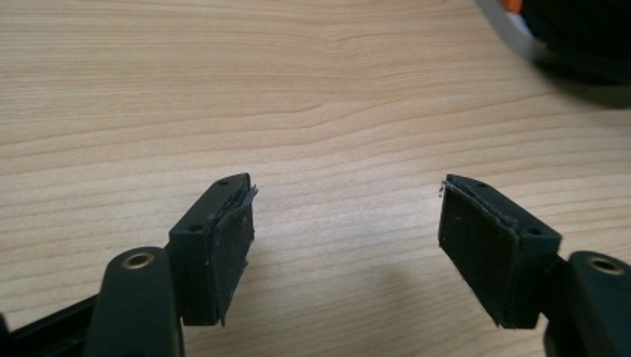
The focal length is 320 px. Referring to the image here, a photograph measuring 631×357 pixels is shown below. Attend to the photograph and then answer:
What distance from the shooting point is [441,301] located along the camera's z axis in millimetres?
182

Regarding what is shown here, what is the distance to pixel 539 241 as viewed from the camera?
0.072m

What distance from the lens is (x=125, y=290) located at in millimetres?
59

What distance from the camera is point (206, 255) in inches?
2.81
